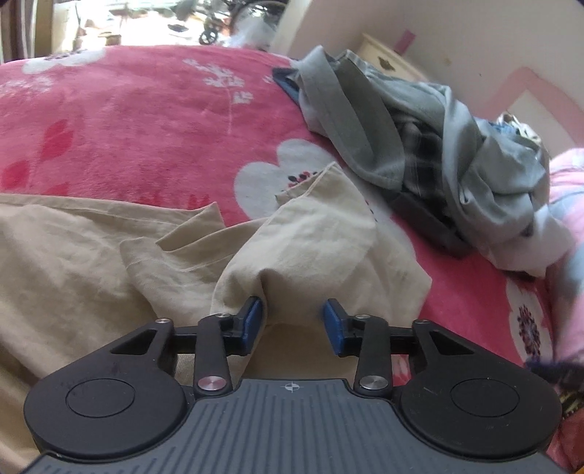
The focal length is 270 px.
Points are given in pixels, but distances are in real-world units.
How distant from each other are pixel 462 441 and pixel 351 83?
1.504 ft

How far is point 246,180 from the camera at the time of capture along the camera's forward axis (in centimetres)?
30.0

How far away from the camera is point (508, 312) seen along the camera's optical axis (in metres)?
0.377

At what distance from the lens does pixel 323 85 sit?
38.0 centimetres

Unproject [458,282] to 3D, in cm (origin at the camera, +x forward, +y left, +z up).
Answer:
(35.2, -24.7, -6.4)

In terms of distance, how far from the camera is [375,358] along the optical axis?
0.070 meters

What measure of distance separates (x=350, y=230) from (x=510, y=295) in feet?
1.500

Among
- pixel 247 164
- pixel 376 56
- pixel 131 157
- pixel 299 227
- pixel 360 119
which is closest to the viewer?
pixel 299 227

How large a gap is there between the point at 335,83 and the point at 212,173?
250mm

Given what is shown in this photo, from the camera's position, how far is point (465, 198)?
1.084 ft

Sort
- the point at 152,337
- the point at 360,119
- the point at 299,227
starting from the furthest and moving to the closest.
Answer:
the point at 360,119
the point at 299,227
the point at 152,337

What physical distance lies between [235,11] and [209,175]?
188.7 cm

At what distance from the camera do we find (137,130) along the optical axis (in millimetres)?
277

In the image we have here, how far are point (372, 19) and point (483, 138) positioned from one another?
4.461ft

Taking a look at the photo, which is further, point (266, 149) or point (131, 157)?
point (266, 149)

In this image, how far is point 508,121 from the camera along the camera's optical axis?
0.536 meters

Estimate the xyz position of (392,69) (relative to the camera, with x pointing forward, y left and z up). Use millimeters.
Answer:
(1144, -511, 883)

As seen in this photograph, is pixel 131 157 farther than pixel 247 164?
No

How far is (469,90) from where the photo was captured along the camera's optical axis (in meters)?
1.140

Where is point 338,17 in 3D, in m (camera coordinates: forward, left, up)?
(1.146, -0.254, 1.268)

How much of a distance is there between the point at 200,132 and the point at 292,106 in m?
0.189

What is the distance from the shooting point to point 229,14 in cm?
139.5

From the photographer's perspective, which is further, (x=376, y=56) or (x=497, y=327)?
(x=376, y=56)
